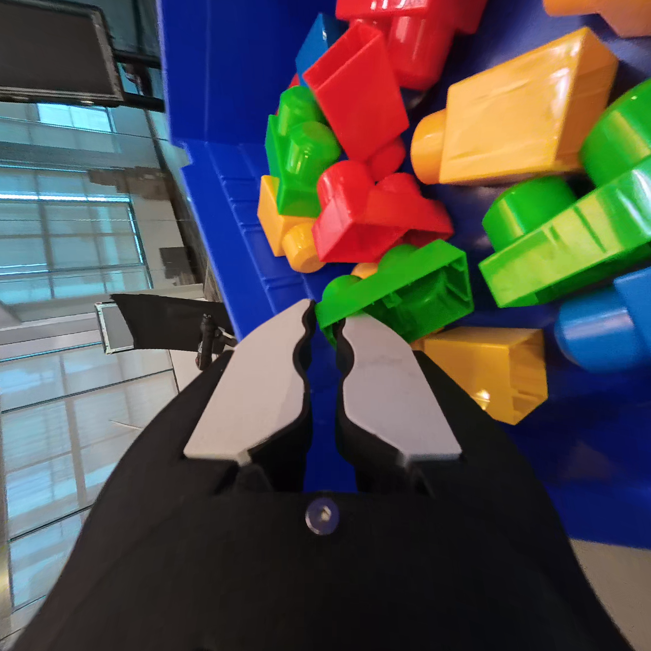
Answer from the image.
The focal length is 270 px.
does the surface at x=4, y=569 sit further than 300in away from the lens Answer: no
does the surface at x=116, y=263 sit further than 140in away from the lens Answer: yes
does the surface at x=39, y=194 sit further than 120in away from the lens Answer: yes
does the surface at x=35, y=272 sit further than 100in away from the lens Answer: yes
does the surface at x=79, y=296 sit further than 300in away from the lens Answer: no
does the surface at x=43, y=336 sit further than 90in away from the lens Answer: yes
